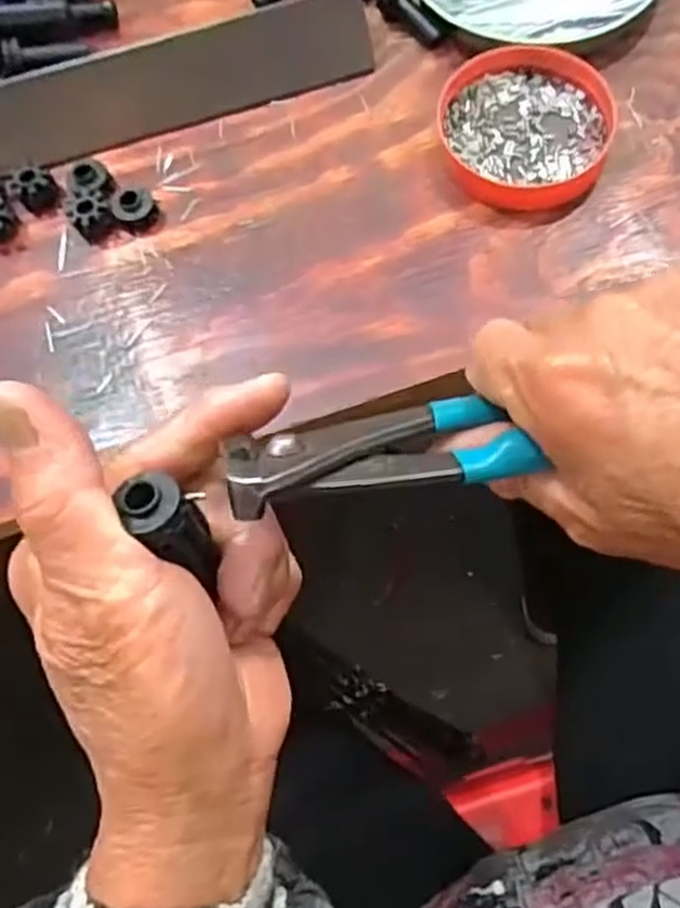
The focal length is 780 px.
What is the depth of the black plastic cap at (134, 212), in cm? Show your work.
Opposite edges: (111, 209), (159, 209)
Physical size ~ 2.2 cm
Size in pixels = 159 - 111 = 48 px
Distance = focal length * physical size / size in pixels = 780 * 2.2 / 48 = 35.8 cm
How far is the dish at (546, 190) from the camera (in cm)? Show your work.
Opposite edges: (437, 128), (616, 128)
Physical size ~ 8.4 cm
Size in pixels = 616 - 437 = 179 px
Distance = focal length * physical size / size in pixels = 780 * 8.4 / 179 = 36.6 cm
